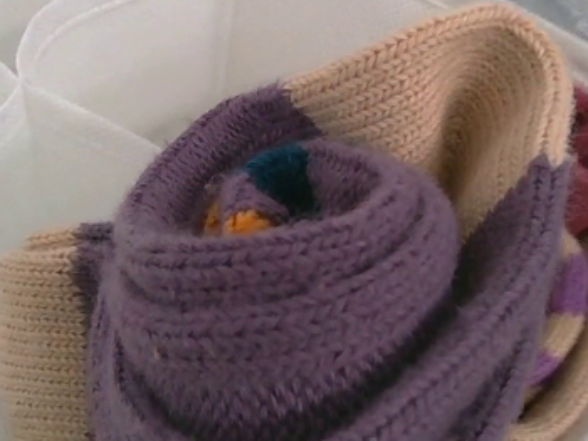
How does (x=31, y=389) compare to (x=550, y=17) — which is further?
(x=550, y=17)

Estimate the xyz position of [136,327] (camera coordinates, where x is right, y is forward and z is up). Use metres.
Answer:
(-0.015, 0.063, -0.010)

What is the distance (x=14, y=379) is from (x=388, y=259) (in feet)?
0.18

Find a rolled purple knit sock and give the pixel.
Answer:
(299, 368)

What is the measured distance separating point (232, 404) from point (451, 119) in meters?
0.05

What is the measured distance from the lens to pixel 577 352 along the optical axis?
123mm

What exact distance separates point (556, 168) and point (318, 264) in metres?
0.03

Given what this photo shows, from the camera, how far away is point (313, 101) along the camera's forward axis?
3.24 inches

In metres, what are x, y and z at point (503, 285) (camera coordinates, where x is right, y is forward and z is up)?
(0.022, 0.070, -0.007)

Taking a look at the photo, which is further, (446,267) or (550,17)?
(550,17)

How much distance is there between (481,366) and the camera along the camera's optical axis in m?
0.07

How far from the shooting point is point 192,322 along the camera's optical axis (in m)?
0.06

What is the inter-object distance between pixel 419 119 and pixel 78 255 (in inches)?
1.87

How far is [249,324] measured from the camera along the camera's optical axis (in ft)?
0.20

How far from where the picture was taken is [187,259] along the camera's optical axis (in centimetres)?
6.2

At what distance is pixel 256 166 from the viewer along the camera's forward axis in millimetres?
82

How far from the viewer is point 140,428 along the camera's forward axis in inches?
2.45
